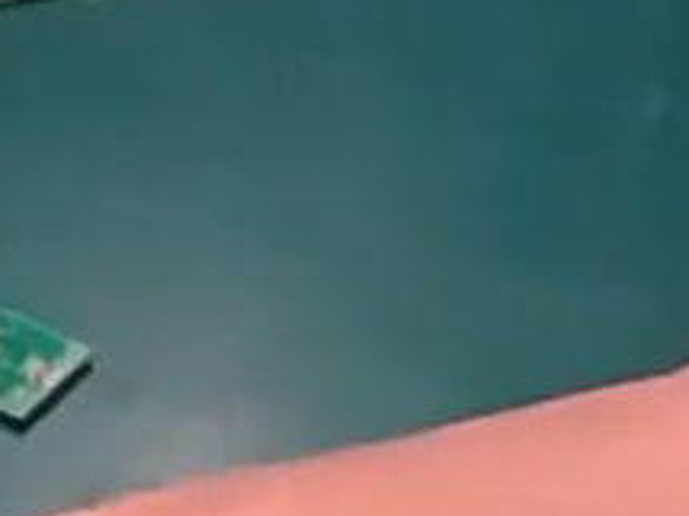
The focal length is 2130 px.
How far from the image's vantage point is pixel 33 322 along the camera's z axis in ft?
0.992

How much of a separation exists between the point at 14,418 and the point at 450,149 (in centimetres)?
9.8

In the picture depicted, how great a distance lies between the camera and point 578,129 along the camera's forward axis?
35.7 cm

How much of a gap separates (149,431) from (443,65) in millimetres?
109

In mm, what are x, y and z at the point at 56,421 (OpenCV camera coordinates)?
(-39, 22, 289)

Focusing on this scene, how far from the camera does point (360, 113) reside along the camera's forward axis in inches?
14.20

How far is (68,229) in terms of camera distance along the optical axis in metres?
0.328

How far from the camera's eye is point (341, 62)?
37.2 centimetres

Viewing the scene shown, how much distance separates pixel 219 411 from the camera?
0.297 m

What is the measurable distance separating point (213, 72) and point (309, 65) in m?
0.018

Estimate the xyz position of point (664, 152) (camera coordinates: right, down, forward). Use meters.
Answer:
(0.053, -0.018, 0.355)

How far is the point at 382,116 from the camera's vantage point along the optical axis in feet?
1.181

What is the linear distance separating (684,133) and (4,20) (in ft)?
0.389

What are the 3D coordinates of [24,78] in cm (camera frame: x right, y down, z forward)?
(-5.5, -3.0, 35.9)

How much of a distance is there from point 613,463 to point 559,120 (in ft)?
0.782

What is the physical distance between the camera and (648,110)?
1.183 feet

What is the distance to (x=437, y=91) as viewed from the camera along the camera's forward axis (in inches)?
14.39
